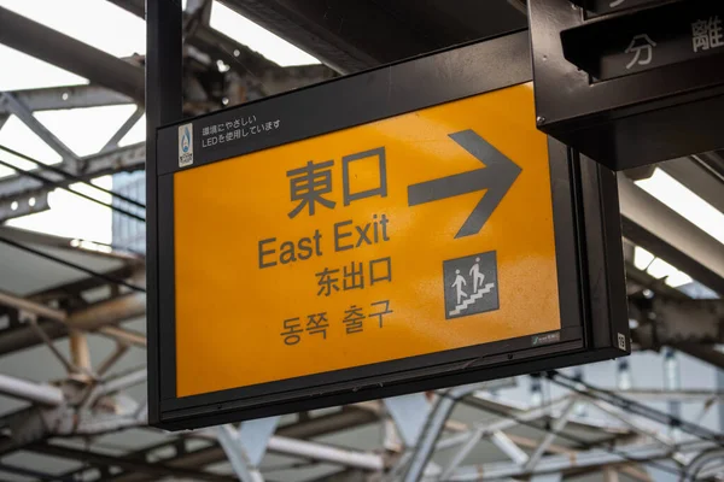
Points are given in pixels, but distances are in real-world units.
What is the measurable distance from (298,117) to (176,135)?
55cm

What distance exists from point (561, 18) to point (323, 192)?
131cm

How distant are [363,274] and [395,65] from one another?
719 millimetres

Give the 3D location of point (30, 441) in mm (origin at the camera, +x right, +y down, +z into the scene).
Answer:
(-3474, 2107, 14359)

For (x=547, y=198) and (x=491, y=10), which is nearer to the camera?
(x=547, y=198)

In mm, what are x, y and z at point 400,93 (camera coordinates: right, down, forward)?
(123, -480, 4445)

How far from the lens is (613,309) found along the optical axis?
388 cm

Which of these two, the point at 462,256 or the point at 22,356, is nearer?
the point at 462,256

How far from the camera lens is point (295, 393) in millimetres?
4375

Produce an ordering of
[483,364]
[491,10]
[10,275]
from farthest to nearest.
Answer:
[10,275] > [491,10] > [483,364]

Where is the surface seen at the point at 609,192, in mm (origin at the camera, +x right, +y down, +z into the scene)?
(729, -144, 4023)

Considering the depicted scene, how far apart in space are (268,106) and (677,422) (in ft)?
38.2

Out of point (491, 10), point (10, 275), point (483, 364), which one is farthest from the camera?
point (10, 275)

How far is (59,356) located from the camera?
13.6 metres

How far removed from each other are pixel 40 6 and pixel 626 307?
5152mm

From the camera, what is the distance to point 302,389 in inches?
172

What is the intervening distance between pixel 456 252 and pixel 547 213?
11.9 inches

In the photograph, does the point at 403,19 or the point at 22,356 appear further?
the point at 22,356

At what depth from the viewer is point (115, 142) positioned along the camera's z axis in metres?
9.34

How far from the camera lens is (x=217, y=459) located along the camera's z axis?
17359 mm

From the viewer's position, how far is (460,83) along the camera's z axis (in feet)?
14.2

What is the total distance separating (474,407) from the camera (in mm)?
18500

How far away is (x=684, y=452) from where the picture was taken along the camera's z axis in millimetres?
16500
